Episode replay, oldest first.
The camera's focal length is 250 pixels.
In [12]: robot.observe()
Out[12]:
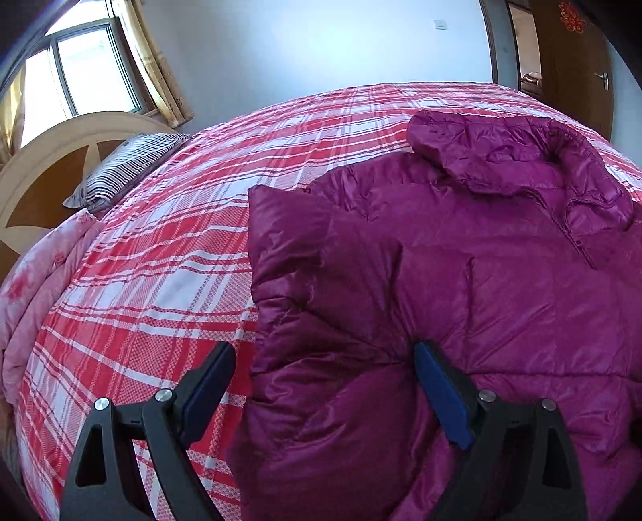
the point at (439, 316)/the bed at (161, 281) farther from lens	the bed at (161, 281)
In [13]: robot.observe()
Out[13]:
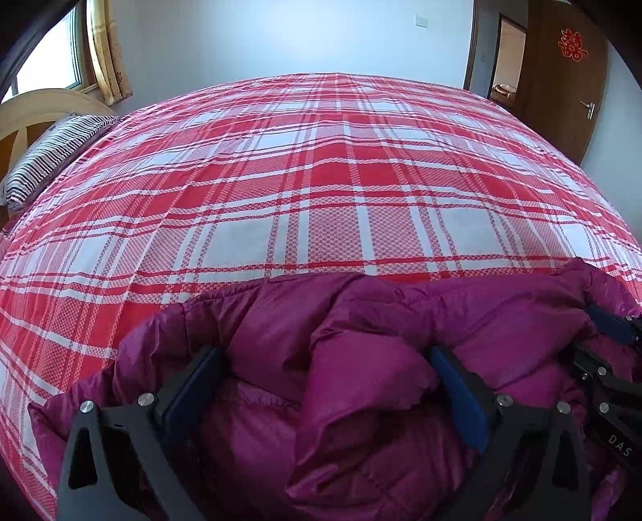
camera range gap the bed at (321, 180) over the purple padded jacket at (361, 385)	4.5 inches
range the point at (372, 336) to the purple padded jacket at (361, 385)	0.8 inches
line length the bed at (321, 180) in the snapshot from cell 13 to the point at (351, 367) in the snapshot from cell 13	6.1 inches
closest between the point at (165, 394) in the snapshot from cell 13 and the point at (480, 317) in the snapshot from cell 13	the point at (165, 394) in the snapshot from cell 13
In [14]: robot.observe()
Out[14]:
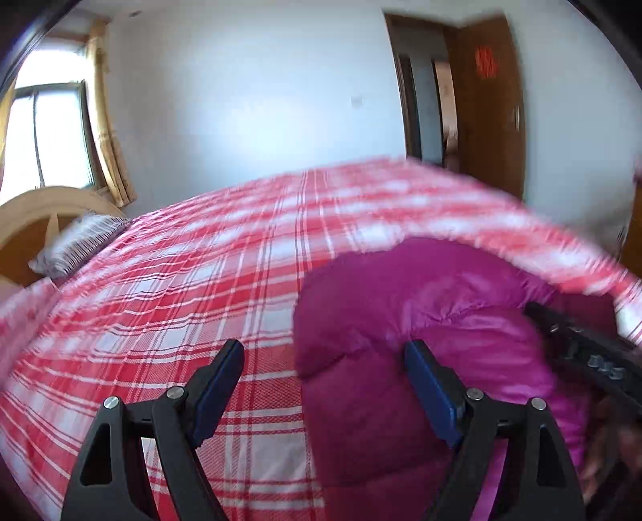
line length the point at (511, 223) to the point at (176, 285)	25.2 inches
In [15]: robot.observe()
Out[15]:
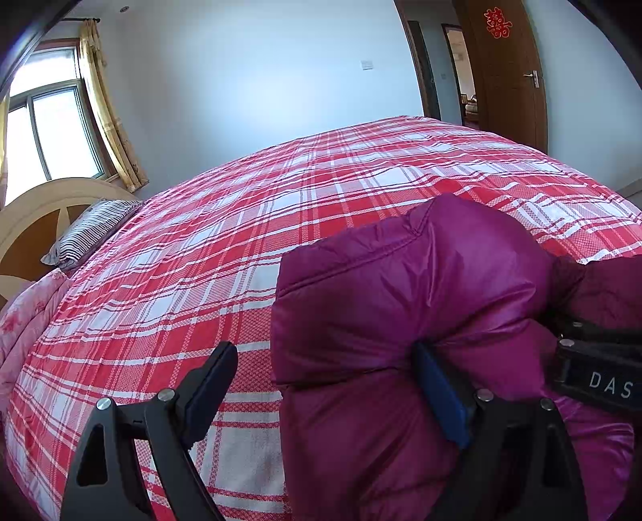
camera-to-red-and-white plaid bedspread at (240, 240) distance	11.6 inches
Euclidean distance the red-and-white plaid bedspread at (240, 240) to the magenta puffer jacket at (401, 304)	9.7 inches
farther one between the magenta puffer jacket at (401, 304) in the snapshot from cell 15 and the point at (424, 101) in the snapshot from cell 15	the point at (424, 101) in the snapshot from cell 15
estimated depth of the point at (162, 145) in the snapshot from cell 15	65.1 inches
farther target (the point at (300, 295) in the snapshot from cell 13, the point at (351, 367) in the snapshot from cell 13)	the point at (300, 295) in the snapshot from cell 13
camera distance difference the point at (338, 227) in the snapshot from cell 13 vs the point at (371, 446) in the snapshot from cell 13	3.4 inches
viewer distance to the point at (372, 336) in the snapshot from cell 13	3.7 inches
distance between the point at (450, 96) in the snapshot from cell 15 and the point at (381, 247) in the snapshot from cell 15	165.5 inches
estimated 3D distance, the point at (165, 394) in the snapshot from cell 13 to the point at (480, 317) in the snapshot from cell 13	5.4 inches
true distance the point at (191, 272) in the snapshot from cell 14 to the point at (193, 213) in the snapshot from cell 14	21.5 inches
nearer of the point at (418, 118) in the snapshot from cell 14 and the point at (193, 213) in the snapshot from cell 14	the point at (193, 213) in the snapshot from cell 14
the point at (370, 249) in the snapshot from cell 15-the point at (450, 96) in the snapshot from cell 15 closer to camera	the point at (370, 249) in the snapshot from cell 15
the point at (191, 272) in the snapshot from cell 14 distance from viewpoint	16.1 inches
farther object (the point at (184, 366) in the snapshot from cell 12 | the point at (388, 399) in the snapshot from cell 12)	the point at (184, 366) in the snapshot from cell 12
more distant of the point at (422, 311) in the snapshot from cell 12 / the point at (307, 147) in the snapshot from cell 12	the point at (307, 147) in the snapshot from cell 12
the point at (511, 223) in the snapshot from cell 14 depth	14.7 inches
